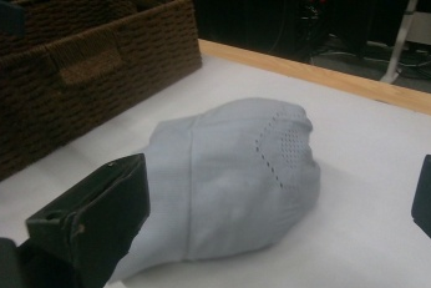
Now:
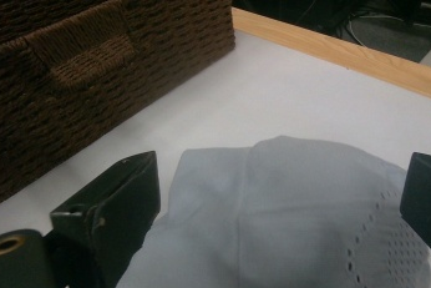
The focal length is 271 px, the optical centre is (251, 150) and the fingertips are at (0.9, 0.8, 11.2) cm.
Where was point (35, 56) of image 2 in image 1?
[51, 59]
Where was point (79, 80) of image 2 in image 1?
[80, 80]
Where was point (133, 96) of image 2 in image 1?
[120, 98]
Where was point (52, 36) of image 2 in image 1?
[64, 46]
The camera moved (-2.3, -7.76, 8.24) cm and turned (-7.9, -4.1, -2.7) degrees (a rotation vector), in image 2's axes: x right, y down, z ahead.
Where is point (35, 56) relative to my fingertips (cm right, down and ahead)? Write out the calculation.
Same point in image 1: (51, 59)
Lens distortion: small
Corrected for the turn = (51, 59) rotated by (7.9, 4.1, 2.7) degrees = (74, 12)
Parallax in y = 12 - 56 = -44 px
Pixels from centre = 12 - 150 = -138 px
Depth = (focal length * move down - pixels from centre * move ahead) / parallax = (271 * (-7.76) - (-138) * 8.24) / (-44) = (-2102.96 - (-1137.12)) / (-44) = -965.84 / (-44) = 22.0 cm
Right of the camera ≈ -17.8 cm
Down from the camera ≈ -7.7 cm
From the fingertips = (right, down, depth) - fingertips = (-17.8, -7.7, 22.0) - (0.9, 0.8, 11.2) = (-18.7, -8.5, 10.8) cm
Between the fingers? no
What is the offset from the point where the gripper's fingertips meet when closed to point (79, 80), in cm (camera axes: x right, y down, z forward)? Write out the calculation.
Same point in image 1: (80, 80)
Lens distortion: small
Corrected for the turn = (80, 80) rotated by (7.9, 4.1, 2.7) degrees = (103, 35)
Parallax in y = 35 - 80 = -45 px
Pixels from centre = 35 - 150 = -115 px
Depth = (focal length * move down - pixels from centre * move ahead) / parallax = (271 * (-7.76) - (-115) * 8.24) / (-45) = (-2102.96 - (-947.6)) / (-45) = -1155.36 / (-45) = 25.7 cm
Right of the camera ≈ -16.6 cm
Down from the camera ≈ -6.7 cm
From the fingertips = (right, down, depth) - fingertips = (-16.6, -6.7, 25.7) - (0.9, 0.8, 11.2) = (-17.5, -7.5, 14.5) cm
Between the fingers? no
